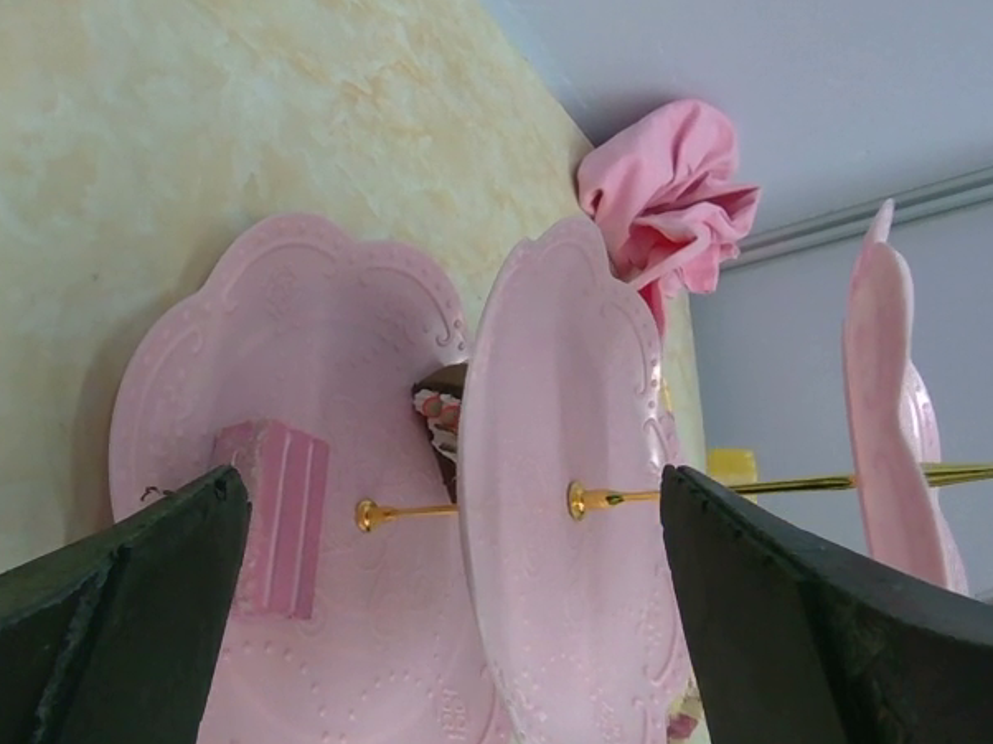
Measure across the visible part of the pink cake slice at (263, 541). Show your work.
True size ≈ 6.5 cm
Edges: (259, 613), (272, 419)
Apparent size = √((272 − 259)² + (613 − 419)²) = 194 px
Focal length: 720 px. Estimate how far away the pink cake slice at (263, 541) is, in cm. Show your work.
Depth = focal length × true size ÷ apparent size = 720 × 6.5 ÷ 194 = 24.1 cm
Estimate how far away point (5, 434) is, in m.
0.20
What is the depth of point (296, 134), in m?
0.33
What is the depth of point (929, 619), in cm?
7.2
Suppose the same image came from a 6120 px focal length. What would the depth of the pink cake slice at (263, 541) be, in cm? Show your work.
Depth = focal length × true size ÷ apparent size = 6120 × 6.5 ÷ 194 = 205.1 cm
